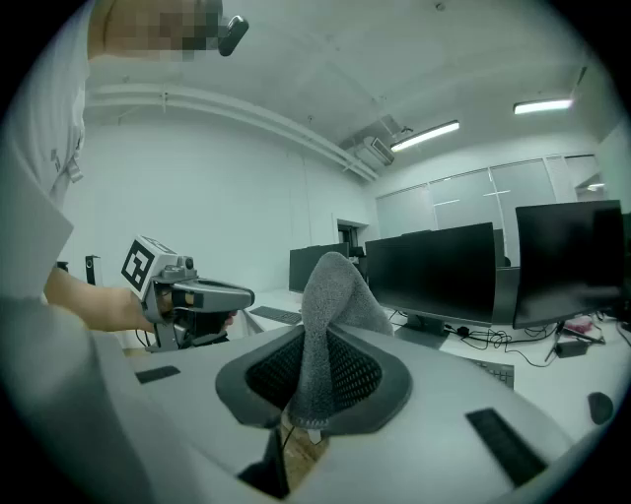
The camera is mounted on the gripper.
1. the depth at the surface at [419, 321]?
The z-distance from the camera to the surface at [419, 321] is 0.54 m.
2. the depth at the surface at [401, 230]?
The z-distance from the camera to the surface at [401, 230] is 2.90 m.
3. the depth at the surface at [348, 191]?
The z-distance from the camera to the surface at [348, 191] is 2.96 m.
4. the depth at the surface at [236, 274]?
The z-distance from the camera to the surface at [236, 274] is 1.49 m.
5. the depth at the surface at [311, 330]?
The z-distance from the camera to the surface at [311, 330] is 0.10 m.
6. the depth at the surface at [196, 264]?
The z-distance from the camera to the surface at [196, 264] is 1.24 m.
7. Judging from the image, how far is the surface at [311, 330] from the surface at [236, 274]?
distance from the surface at [311, 330] to the surface at [236, 274] is roughly 1.65 m
